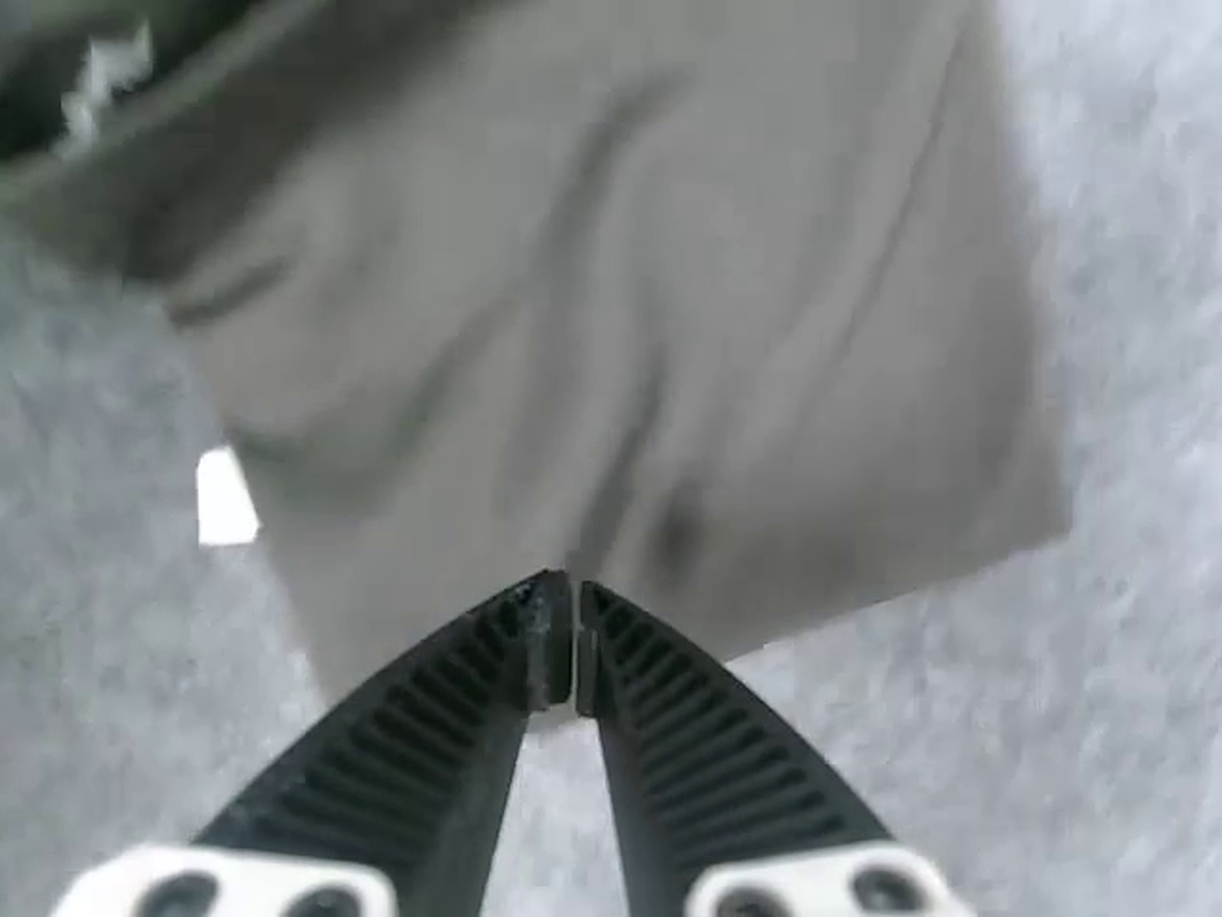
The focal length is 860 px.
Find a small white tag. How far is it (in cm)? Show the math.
Position in the image: (226, 511)
Edges: (223, 448), (230, 545)
Apparent span = √((230 - 223)² + (545 - 448)²) = 97 px
True span ≈ 2.1 cm
Depth = focal length × true span / apparent span = 860 × 2.1 / 97 = 18.6 cm
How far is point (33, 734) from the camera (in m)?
0.197
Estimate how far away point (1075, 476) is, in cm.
19.4
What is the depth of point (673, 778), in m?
0.090
